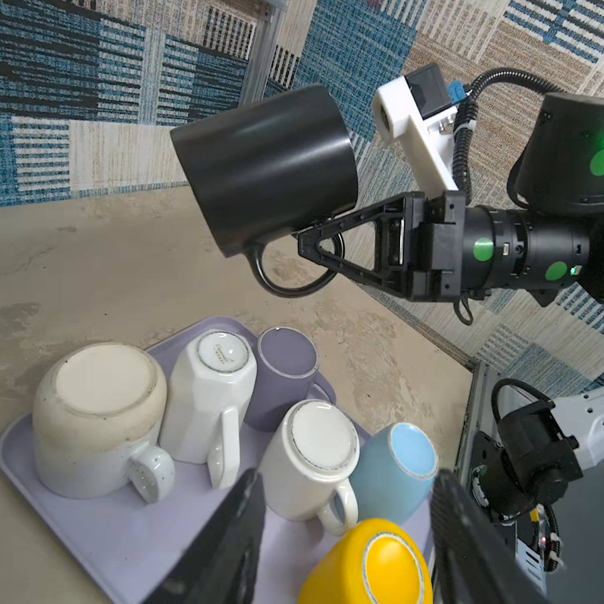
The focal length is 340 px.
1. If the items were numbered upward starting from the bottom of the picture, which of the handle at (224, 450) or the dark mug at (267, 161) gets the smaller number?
the handle
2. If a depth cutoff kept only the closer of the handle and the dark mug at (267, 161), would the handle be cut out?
yes
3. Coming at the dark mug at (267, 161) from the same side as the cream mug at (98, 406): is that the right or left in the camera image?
left
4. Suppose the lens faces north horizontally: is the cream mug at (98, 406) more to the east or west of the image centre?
west
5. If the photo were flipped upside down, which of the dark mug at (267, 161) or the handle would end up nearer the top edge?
the handle
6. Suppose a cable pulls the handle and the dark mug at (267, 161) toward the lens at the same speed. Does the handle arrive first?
no
